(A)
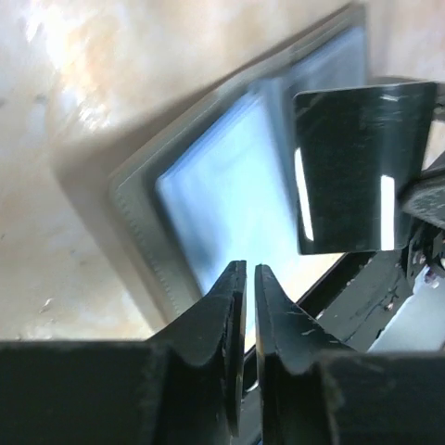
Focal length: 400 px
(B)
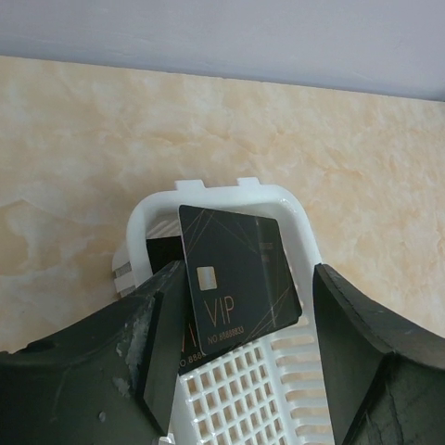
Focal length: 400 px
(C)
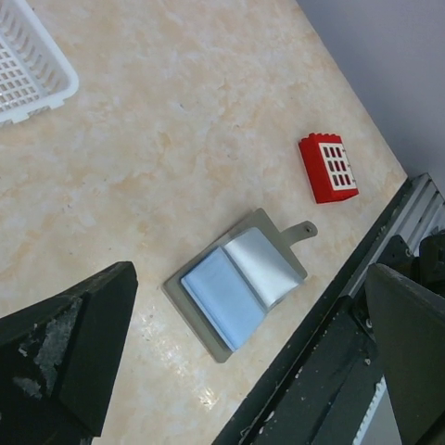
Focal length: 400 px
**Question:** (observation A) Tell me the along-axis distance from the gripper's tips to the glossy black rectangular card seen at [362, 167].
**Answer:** 1.8 in

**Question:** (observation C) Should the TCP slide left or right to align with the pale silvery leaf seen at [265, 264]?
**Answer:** right

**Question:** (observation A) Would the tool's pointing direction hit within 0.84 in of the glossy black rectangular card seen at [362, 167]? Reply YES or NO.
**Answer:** NO

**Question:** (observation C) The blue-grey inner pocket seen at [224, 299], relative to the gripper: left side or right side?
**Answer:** left

